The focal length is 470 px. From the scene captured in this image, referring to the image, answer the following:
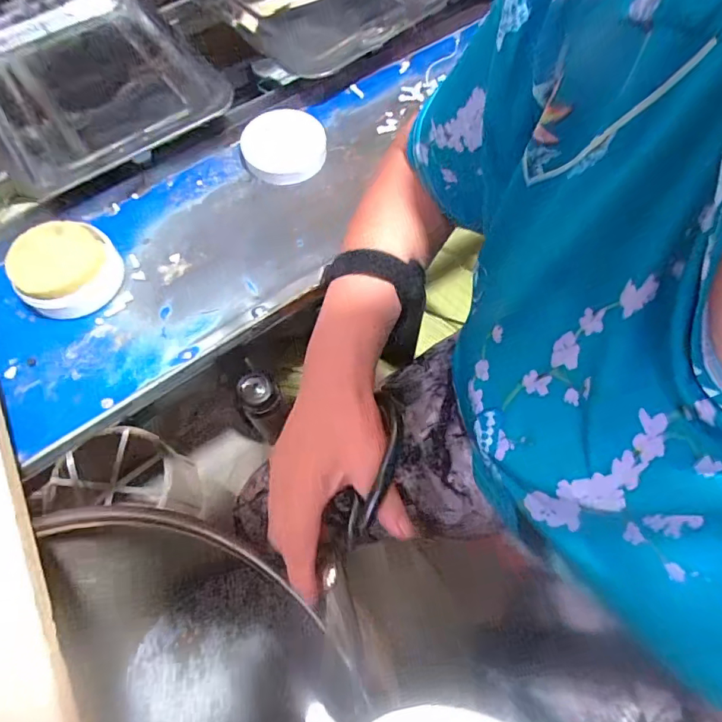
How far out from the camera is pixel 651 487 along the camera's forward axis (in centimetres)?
20.0

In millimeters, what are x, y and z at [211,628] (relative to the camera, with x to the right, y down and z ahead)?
(-271, 485, 853)

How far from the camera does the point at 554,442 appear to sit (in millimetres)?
244

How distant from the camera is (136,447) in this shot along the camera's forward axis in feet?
2.944

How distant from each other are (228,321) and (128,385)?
115mm

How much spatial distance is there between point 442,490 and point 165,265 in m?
0.391

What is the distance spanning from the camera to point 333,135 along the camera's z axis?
614mm

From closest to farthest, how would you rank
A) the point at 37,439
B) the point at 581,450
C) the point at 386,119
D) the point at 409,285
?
1. the point at 581,450
2. the point at 409,285
3. the point at 37,439
4. the point at 386,119

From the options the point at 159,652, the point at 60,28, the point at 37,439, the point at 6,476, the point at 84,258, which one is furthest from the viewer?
the point at 159,652

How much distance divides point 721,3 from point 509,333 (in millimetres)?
145

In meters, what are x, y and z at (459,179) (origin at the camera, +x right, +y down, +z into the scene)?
(0.067, -0.122, 0.317)

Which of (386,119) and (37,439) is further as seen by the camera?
(386,119)

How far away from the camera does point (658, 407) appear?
20.7cm

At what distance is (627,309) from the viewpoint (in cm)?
19.3

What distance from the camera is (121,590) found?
2.663 ft

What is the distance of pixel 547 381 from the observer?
24.2cm

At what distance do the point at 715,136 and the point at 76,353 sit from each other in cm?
53.8

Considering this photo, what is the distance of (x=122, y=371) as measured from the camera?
472 mm

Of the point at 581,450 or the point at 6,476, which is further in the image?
the point at 6,476

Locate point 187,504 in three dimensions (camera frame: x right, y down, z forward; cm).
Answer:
(-35.5, 29.4, 96.1)

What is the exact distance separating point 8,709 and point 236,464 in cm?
72.1

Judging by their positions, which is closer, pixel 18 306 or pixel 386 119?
pixel 18 306

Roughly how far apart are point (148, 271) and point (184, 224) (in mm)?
74
